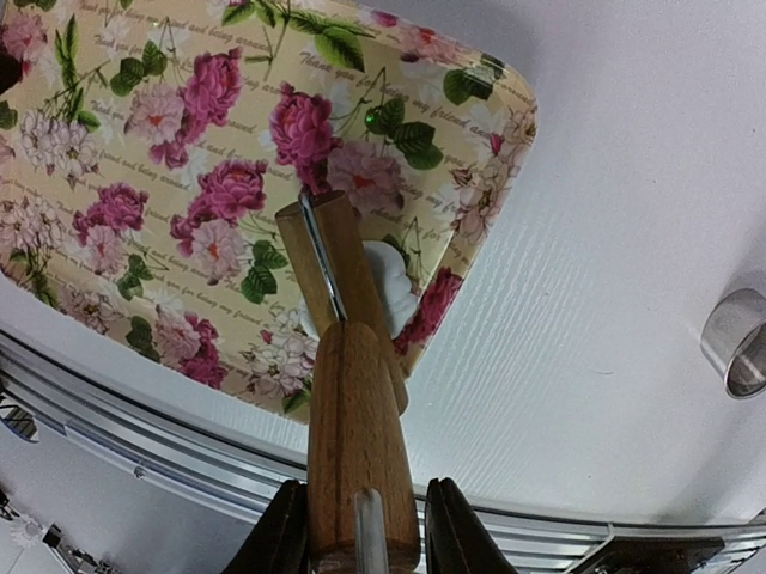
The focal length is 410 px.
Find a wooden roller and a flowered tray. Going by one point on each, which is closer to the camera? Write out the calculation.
Wooden roller: at (357, 453), depth ≈ 9.4 cm
Flowered tray: at (163, 124), depth ≈ 17.3 cm
Compare the depths: 9.4 < 17.3
Closer: wooden roller
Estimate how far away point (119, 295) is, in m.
0.224
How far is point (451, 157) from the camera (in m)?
0.170
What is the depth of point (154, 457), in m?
0.286
